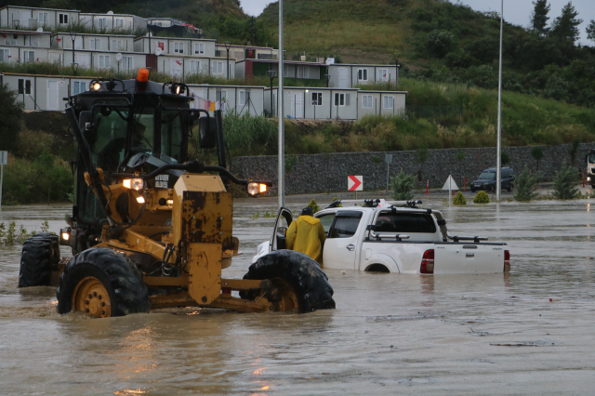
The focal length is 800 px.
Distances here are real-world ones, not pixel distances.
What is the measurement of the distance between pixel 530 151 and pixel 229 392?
6985cm

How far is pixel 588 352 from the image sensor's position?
285 inches

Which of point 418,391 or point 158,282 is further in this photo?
point 158,282

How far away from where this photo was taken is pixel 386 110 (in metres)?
73.4

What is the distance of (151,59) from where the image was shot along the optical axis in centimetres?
7462

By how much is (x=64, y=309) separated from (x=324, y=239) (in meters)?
6.72

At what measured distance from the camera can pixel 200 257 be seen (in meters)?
8.38

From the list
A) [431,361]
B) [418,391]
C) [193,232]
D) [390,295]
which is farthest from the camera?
[390,295]

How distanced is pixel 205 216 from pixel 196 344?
1354 mm

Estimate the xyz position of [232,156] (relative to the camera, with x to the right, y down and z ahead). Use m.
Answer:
(-4.62, -2.96, 57.53)

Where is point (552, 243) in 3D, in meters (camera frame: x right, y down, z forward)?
(7.00, 1.24, 22.08)

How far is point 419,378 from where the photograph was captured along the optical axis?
623cm

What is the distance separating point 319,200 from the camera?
1923 inches

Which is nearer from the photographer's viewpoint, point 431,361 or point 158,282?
point 431,361

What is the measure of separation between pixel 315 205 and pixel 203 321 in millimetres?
21610

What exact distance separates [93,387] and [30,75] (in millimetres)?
60214

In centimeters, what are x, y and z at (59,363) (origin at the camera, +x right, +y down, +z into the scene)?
(-207, 143, 698)

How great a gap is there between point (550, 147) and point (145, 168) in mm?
69154

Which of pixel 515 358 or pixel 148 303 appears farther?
pixel 148 303

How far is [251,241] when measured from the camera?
23.0 m

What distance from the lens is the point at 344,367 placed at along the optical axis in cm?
670

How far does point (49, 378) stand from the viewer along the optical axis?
6352 mm

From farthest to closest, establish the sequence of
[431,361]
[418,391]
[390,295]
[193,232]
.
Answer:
[390,295] → [193,232] → [431,361] → [418,391]
